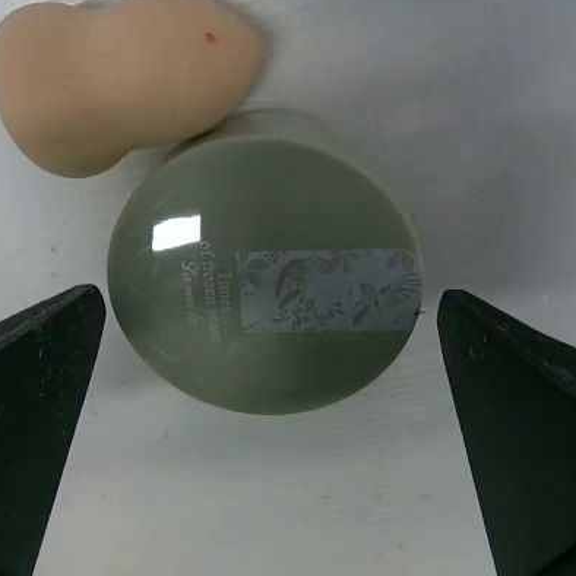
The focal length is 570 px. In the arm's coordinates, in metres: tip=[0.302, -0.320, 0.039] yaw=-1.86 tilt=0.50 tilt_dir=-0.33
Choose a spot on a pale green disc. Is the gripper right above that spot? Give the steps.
Pale green disc: at (265, 225)
Going straight down, the gripper lands at: (269, 298)
Error right in the image ≈ 0.000 m
Error up in the image ≈ 0.025 m
Image right, in the arm's axes = (cos(yaw), sin(yaw)) = (cos(-1.86), sin(-1.86)) = (-0.285, -0.958)
Image up, in the arm's axes = (-sin(yaw), cos(yaw)) = (0.958, -0.285)
Move = error right × image right + error up × image up = 0.000 × (-0.285, -0.958) + 0.025 × (0.958, -0.285) = (0.024, -0.007) m
New position = tip + move = (0.302, -0.320) + (0.024, -0.007) = (0.326, -0.327) m
Distance to move = √(0.024² + (-0.007)²) = 0.025 m
Lined up (within 0.02 m)? 0.025 ≥ 0.02, so no
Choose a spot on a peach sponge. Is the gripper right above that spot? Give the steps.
Peach sponge: at (122, 78)
Going straight down, the gripper lands at: (269, 298)
Error right in the image ≈ -0.028 m
Error up in the image ≈ 0.058 m
Image right, in the arm's axes = (cos(yaw), sin(yaw)) = (cos(-1.86), sin(-1.86)) = (-0.285, -0.958)
Image up, in the arm's axes = (-sin(yaw), cos(yaw)) = (0.958, -0.285)
Move = error right × image right + error up × image up = -0.028 × (-0.285, -0.958) + 0.058 × (0.958, -0.285) = (0.064, 0.010) m
New position = tip + move = (0.302, -0.320) + (0.064, 0.010) = (0.366, -0.310) m
Distance to move = √(0.064² + 0.010²) = 0.065 m
Lined up (within 0.02 m)? 0.065 ≥ 0.02, so no
